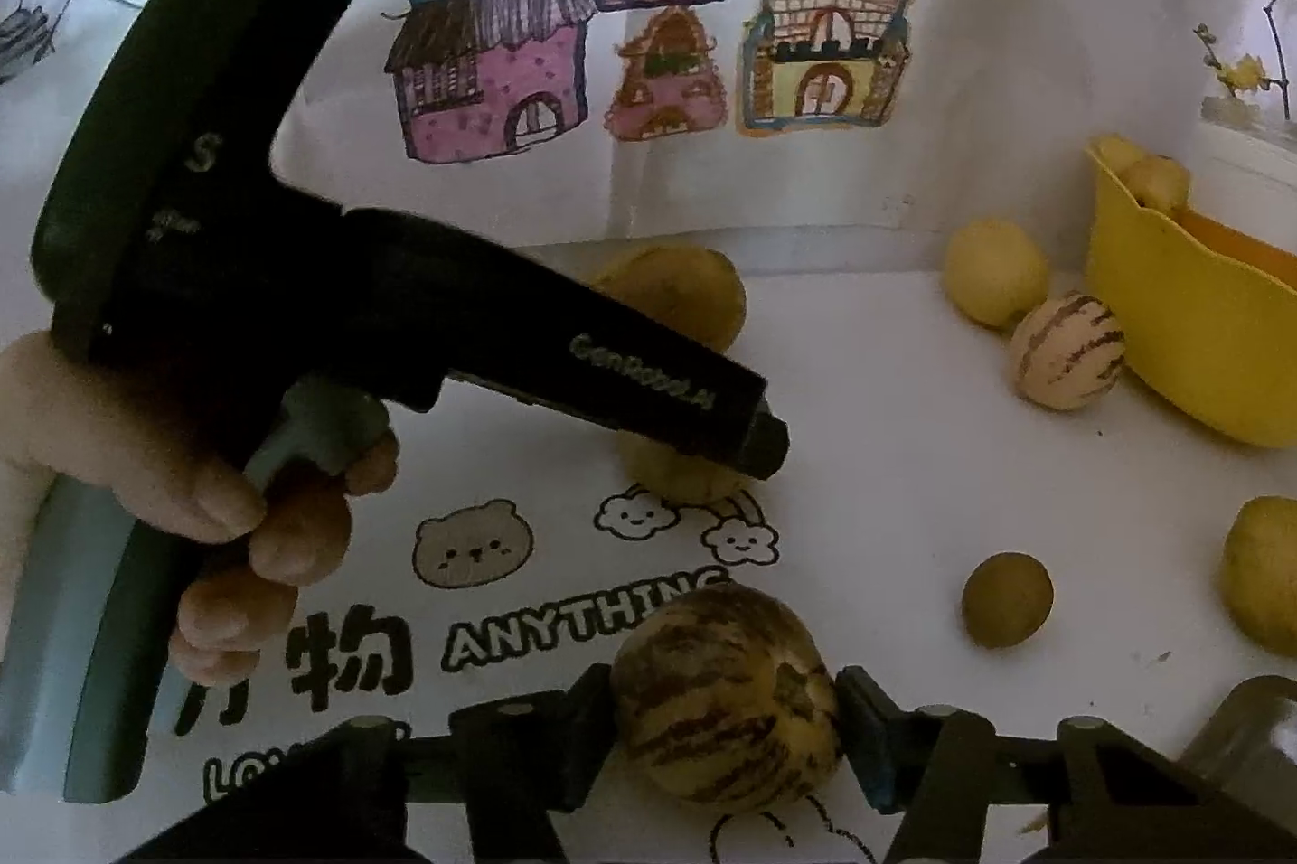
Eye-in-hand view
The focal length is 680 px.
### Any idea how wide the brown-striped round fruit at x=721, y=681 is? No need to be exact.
0.04 m

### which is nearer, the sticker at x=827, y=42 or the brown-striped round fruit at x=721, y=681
the brown-striped round fruit

